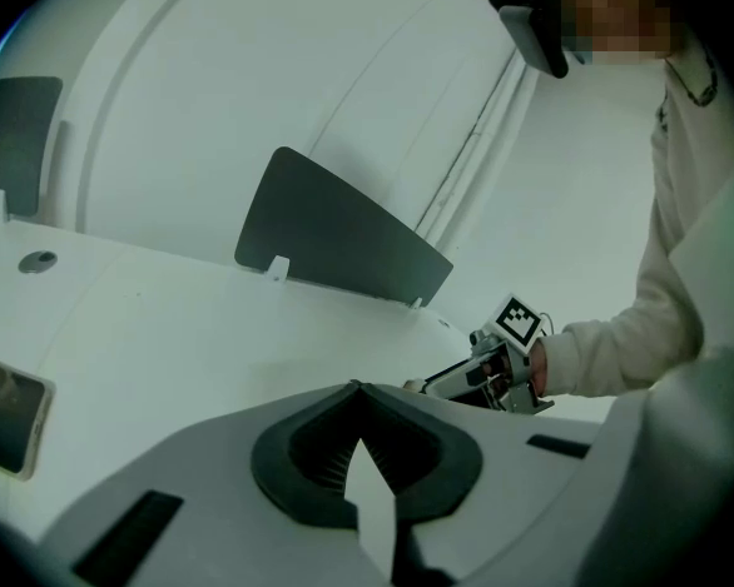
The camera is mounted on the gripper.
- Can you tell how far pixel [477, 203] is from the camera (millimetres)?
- 746mm
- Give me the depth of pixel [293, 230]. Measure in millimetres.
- 364mm
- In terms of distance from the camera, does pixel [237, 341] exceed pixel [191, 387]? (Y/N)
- Y
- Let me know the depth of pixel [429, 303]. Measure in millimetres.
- 858mm
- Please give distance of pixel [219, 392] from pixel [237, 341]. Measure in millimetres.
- 80mm
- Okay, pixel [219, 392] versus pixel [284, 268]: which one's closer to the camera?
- pixel [219, 392]
